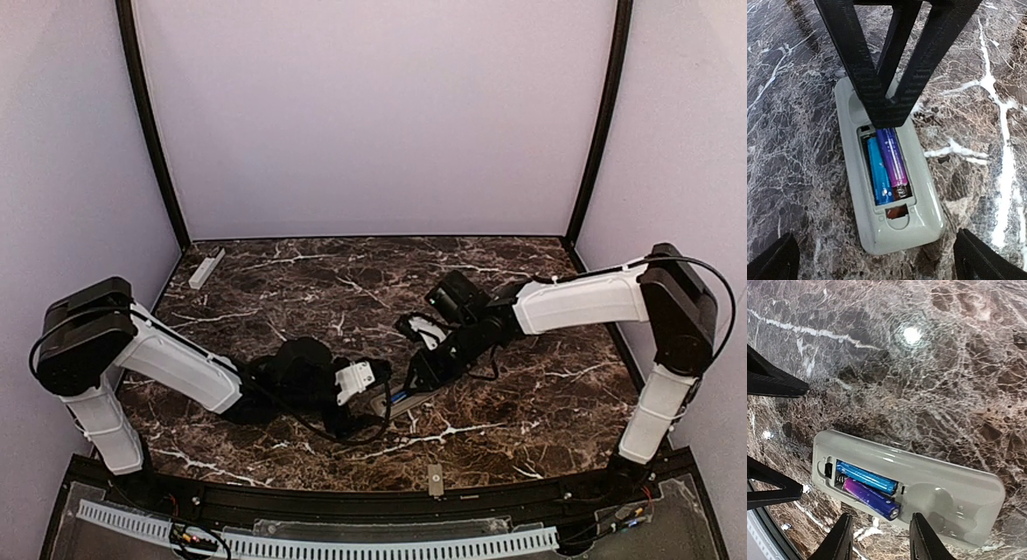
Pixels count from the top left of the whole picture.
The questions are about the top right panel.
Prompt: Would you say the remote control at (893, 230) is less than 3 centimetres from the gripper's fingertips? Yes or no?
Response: Yes

